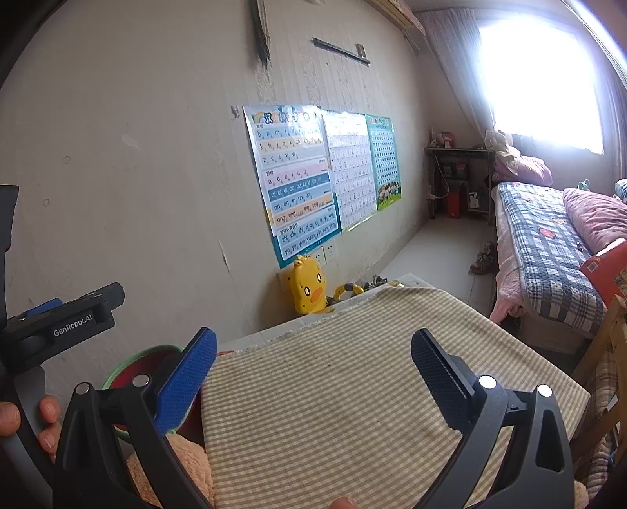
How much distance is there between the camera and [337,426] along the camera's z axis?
10.66 inches

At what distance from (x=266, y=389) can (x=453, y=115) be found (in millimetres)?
2874

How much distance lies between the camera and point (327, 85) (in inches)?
34.33

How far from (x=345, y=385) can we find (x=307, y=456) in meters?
0.129

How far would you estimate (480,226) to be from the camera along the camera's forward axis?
1.900 meters

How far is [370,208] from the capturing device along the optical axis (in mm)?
1295

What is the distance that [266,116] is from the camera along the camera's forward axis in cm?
69.0

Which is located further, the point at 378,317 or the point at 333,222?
the point at 333,222

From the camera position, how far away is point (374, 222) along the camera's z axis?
4.478 ft

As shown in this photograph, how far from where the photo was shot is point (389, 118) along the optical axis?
1350mm

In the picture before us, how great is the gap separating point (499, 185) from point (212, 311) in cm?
206.1

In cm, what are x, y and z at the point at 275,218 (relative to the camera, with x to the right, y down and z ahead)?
(-13.1, -15.8, 81.2)

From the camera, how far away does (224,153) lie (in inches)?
24.30

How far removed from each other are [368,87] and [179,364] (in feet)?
5.095

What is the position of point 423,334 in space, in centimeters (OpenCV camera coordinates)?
(4.8, 3.0, 9.4)

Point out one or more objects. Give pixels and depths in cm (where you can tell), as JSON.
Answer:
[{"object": "wooden chair", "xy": [614, 336]}, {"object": "bed", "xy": [548, 250]}, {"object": "checked tablecloth", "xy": [333, 391], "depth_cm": 32.7}]

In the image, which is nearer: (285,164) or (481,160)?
(285,164)

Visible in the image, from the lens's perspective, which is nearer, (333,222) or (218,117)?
(218,117)
